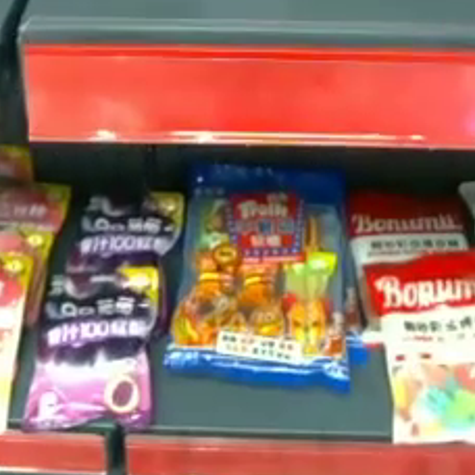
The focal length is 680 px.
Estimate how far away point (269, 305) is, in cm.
61.1
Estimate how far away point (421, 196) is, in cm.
73.3
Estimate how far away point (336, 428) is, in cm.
56.9
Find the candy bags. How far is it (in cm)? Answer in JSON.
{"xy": [257, 276], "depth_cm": 63.0}
